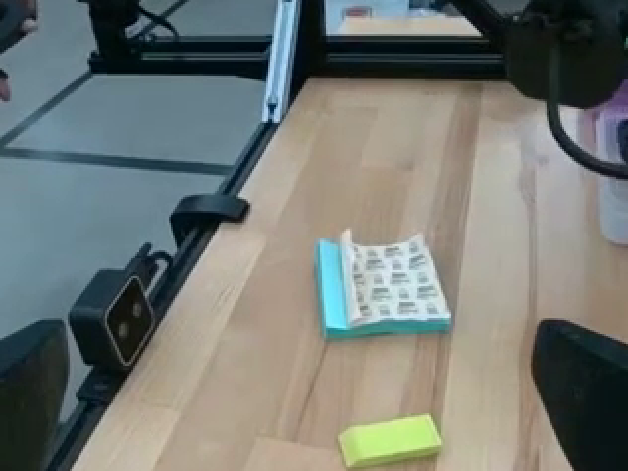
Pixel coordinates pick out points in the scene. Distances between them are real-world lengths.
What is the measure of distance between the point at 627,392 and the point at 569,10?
0.286 meters

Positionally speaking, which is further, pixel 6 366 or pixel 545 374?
pixel 545 374

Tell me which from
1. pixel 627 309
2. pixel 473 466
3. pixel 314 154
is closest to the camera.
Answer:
pixel 473 466

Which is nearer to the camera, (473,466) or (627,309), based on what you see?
(473,466)

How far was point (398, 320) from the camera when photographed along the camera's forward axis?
0.397 meters

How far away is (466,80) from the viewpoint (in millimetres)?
674

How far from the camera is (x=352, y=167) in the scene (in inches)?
21.94

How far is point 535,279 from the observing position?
1.421 ft

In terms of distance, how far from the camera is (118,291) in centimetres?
36.7

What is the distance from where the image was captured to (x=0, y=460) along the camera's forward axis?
8.0cm

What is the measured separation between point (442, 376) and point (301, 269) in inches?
5.03

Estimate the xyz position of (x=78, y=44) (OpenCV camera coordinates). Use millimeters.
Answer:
(-1231, -996, 3235)

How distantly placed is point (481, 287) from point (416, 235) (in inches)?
2.65

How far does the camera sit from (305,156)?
0.578 m

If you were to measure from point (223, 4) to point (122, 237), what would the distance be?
71.05 inches

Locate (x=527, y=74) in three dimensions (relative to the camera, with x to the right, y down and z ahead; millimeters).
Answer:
(114, -87, 363)

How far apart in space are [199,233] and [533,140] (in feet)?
0.967

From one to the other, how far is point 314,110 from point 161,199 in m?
1.454

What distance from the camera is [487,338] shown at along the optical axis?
0.394 m

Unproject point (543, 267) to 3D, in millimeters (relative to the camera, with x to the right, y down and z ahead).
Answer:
(149, 21, 443)

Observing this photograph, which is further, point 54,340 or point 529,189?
point 529,189

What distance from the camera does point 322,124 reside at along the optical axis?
2.047 feet

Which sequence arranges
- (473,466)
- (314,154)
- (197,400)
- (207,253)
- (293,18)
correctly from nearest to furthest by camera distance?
(473,466)
(197,400)
(207,253)
(314,154)
(293,18)
